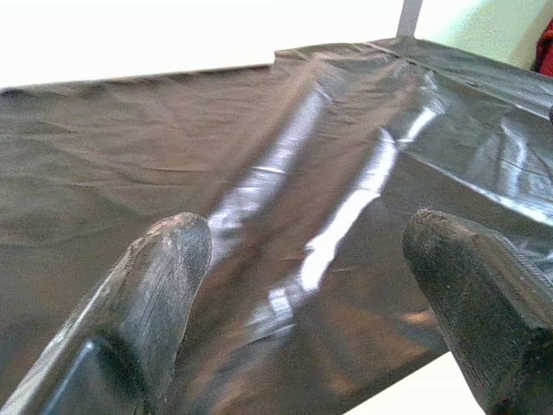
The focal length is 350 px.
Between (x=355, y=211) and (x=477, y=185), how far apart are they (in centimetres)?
10.5

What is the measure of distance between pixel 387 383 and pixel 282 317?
0.06 meters

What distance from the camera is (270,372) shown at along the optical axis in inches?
6.82

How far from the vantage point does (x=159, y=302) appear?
0.07 metres

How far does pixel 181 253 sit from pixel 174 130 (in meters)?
0.28

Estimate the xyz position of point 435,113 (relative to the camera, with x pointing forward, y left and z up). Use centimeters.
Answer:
(35.7, -15.7, 9.4)

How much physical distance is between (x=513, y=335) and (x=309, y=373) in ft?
0.43

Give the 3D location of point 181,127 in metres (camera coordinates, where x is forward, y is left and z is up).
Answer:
(0.341, 0.097, 0.076)

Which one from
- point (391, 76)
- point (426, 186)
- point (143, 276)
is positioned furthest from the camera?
point (391, 76)

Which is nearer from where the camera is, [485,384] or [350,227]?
[485,384]

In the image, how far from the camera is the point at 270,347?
18.0cm

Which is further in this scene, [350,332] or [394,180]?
[394,180]

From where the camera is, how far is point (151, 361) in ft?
0.22

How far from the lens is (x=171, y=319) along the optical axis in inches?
2.93

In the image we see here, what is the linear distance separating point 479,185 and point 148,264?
26.8 cm

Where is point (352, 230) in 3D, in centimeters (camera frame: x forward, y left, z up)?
(23.0, -4.6, -1.6)

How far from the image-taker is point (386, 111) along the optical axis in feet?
1.18

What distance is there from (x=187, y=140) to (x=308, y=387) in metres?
0.23

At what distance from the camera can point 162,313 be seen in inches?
2.76

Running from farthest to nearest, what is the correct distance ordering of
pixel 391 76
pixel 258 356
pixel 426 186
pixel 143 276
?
pixel 391 76 → pixel 426 186 → pixel 258 356 → pixel 143 276

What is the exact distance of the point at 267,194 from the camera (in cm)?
24.7

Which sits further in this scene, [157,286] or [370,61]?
[370,61]

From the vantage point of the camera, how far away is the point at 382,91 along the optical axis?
407mm
